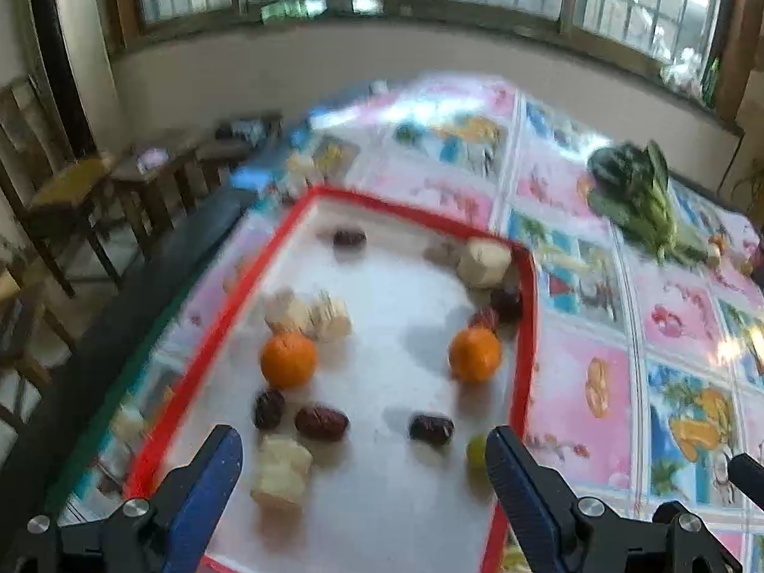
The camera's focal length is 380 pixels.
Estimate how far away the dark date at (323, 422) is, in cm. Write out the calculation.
Physical span ≈ 3.0 cm
Opposite edges: (294, 419), (348, 426)
Apparent span = √((348 − 294)² + (426 − 419)²) = 54 px
Depth = focal length × physical span / apparent span = 380 × 3.0 / 54 = 21.1 cm
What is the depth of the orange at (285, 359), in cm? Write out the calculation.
Physical span ≈ 3.4 cm
Opposite edges: (261, 366), (316, 352)
Apparent span = √((316 − 261)² + (366 − 352)²) = 57 px
Depth = focal length × physical span / apparent span = 380 × 3.4 / 57 = 22.7 cm
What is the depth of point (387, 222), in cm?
31.1
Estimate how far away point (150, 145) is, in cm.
107.6
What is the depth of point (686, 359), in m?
0.249
